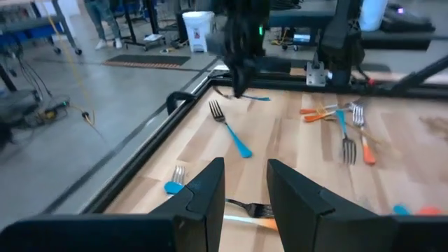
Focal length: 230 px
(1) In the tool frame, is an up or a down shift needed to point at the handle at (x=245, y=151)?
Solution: down
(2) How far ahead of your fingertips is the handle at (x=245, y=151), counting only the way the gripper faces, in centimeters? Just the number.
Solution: 29.9
